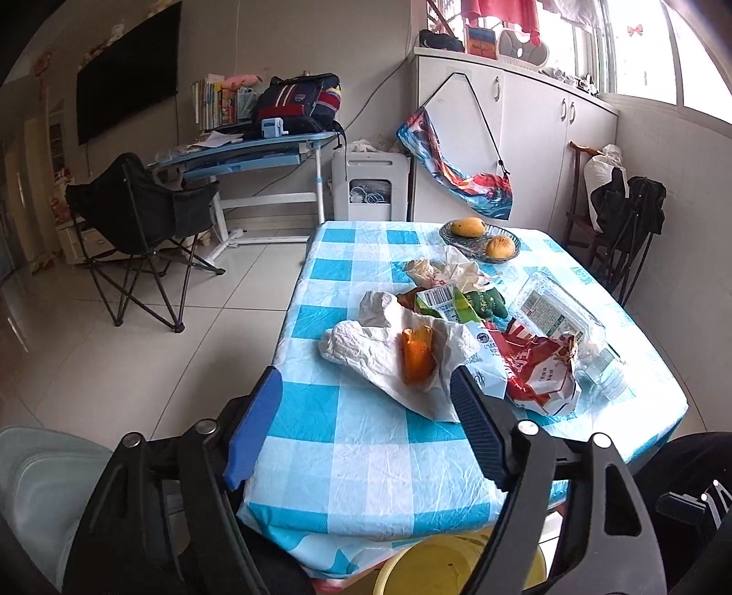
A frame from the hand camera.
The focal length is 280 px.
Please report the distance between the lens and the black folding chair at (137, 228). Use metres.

around 0.64m

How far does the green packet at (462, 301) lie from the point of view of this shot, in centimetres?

around 25cm

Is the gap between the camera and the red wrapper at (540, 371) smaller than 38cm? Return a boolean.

true

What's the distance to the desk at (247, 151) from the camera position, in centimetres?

around 97cm

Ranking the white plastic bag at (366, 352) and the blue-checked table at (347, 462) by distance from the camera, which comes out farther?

the white plastic bag

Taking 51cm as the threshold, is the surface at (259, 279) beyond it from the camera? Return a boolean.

true

